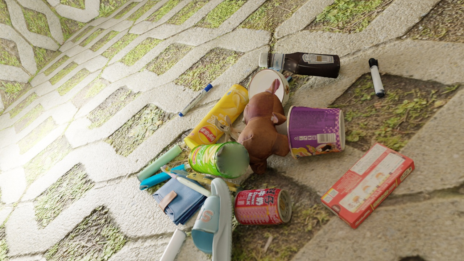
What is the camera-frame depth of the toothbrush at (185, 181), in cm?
77.9
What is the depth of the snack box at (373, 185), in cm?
57.8
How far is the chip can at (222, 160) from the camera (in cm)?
71.6
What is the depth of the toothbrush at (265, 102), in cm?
89.2
